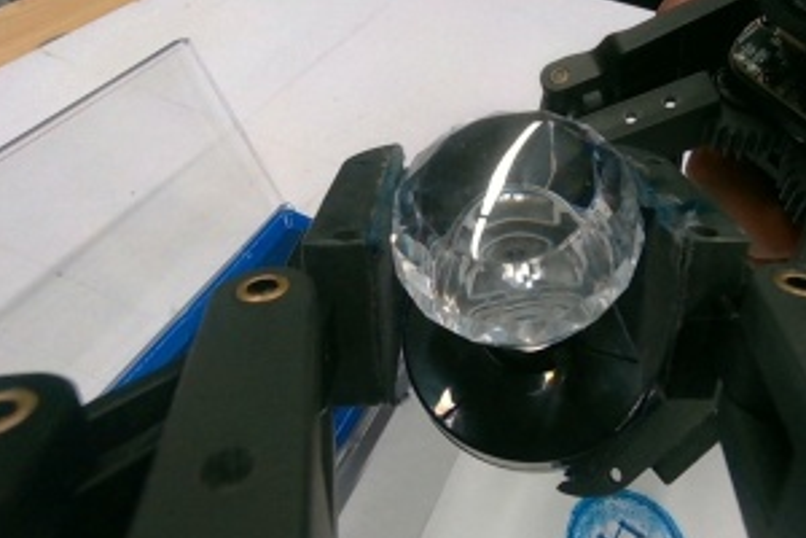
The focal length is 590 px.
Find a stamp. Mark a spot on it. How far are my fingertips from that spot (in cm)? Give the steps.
Where the fingertips would meet: at (499, 209), depth ≈ 10.8 cm
Stamp: at (621, 525), depth ≈ 20.6 cm
Forward = object depth − fingertip depth = 20.6 − 10.8 = 9.8 cm
Right of the fingertips ≈ 4.8 cm
Down from the fingertips ≈ 10.8 cm
Distance = √(forward² + right² + down²) = √(9.8² + 4.8² + 10.8²) = 15.4 cm
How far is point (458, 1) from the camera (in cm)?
45.3
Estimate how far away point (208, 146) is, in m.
0.24
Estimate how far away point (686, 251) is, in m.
0.08
